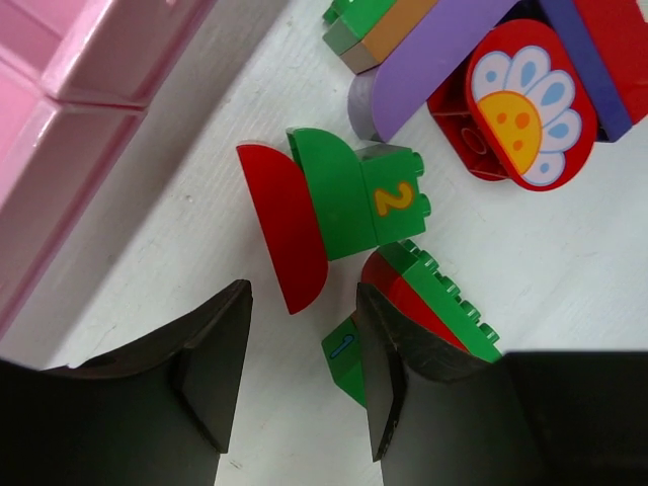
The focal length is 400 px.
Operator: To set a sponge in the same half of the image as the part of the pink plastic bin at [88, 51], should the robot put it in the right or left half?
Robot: left
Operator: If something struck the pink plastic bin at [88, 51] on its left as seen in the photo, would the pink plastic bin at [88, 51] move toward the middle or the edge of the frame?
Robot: the middle
